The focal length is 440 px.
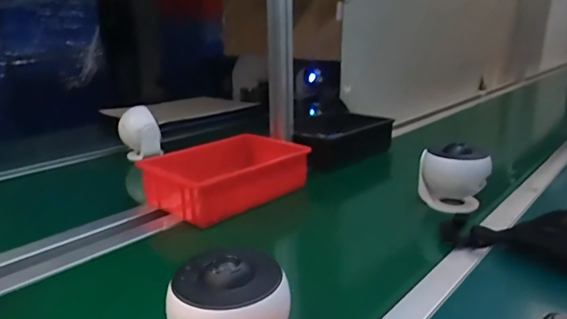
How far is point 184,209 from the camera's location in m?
0.773

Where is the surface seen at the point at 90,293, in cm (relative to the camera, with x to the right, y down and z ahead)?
(-32.7, 22.6, 74.7)

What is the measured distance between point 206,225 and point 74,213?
2.132ft

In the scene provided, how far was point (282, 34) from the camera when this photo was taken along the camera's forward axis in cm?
101.4

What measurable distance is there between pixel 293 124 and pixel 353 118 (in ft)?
0.868

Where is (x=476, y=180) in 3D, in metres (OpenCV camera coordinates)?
(0.315, 0.034, 0.720)

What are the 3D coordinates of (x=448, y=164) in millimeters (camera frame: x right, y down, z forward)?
(270, 8, 724)

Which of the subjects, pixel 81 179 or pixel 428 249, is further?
pixel 81 179

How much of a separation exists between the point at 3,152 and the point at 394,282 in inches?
73.00

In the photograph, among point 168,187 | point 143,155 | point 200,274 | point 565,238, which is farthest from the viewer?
point 143,155

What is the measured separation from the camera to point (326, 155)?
100.5 centimetres

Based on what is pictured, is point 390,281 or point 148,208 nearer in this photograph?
point 148,208

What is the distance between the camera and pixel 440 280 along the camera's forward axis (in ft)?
1.812

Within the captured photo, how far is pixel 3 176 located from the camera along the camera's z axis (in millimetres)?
1165

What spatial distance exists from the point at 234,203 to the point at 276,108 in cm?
34.2

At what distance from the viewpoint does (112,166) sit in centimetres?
119.0

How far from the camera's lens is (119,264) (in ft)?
2.482

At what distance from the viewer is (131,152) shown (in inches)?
46.55

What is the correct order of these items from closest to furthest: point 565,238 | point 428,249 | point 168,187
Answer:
point 565,238 < point 168,187 < point 428,249

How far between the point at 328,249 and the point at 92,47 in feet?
7.330

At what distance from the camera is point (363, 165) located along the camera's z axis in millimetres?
1118

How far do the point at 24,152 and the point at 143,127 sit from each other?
1.268 metres
